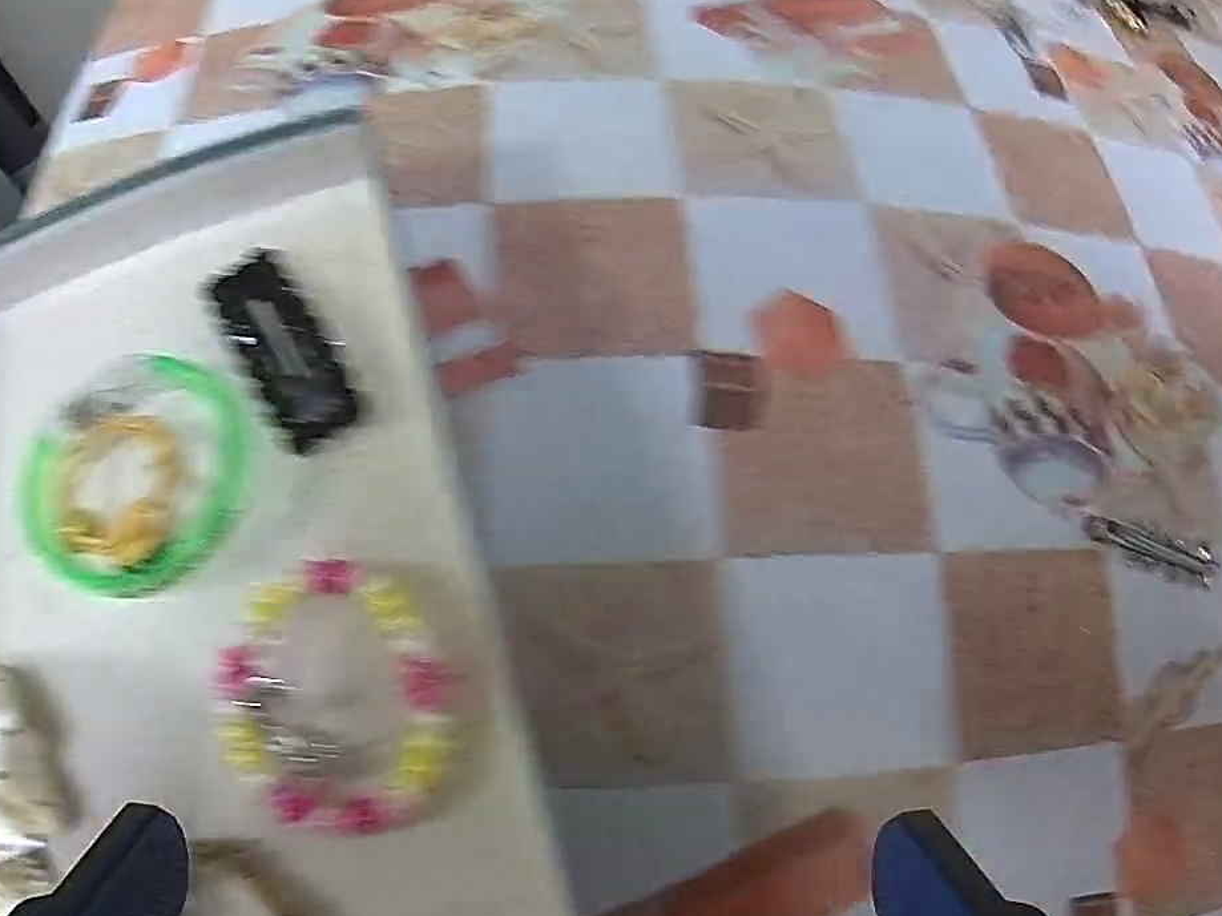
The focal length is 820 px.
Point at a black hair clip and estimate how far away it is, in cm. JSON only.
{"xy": [267, 325], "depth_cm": 23.8}
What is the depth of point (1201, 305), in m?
0.237
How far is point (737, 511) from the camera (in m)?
0.226
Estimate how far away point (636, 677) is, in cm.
21.7
